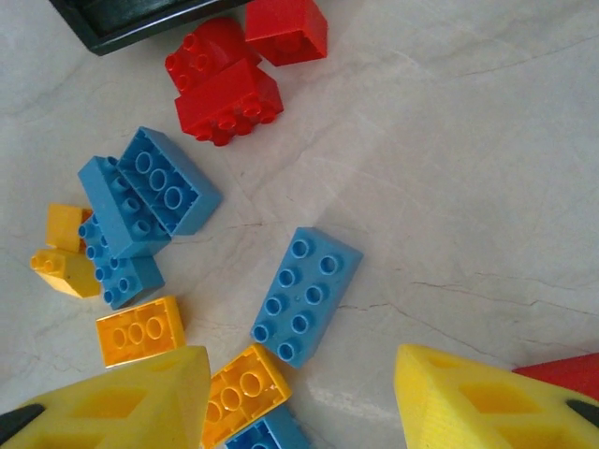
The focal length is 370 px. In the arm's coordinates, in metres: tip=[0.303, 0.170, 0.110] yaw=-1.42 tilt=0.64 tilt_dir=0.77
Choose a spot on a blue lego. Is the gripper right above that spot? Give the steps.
Blue lego: at (319, 266)
Going straight down, the gripper lands at: (379, 305)
Error right in the picture ≈ -0.021 m
Error up in the picture ≈ 0.020 m
Picture right, in the arm's axes = (cos(yaw), sin(yaw)) = (cos(-1.42), sin(-1.42)) = (0.150, -0.989)
Picture up, in the arm's axes = (-sin(yaw), cos(yaw)) = (0.989, 0.150)
Move = error right × picture right + error up × picture up = -0.021 × (0.150, -0.989) + 0.020 × (0.989, 0.150) = (0.017, 0.024) m
New position = tip + move = (0.303, 0.170) + (0.017, 0.024) = (0.320, 0.194) m
Distance to move = √(0.017² + 0.024²) = 0.029 m
Lined up (within 0.02 m)? 0.029 ≥ 0.02, so no
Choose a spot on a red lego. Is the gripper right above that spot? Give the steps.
Red lego: at (285, 30)
Going straight down, the gripper lands at: (379, 305)
Error right in the picture ≈ -0.032 m
Error up in the picture ≈ 0.130 m
Picture right, in the arm's axes = (cos(yaw), sin(yaw)) = (cos(-1.42), sin(-1.42)) = (0.150, -0.989)
Picture up, in the arm's axes = (-sin(yaw), cos(yaw)) = (0.989, 0.150)
Move = error right × picture right + error up × picture up = -0.032 × (0.150, -0.989) + 0.130 × (0.989, 0.150) = (0.124, 0.051) m
New position = tip + move = (0.303, 0.170) + (0.124, 0.051) = (0.427, 0.221) m
Distance to move = √(0.124² + 0.051²) = 0.134 m
Lined up (within 0.02 m)? 0.134 ≥ 0.02, so no
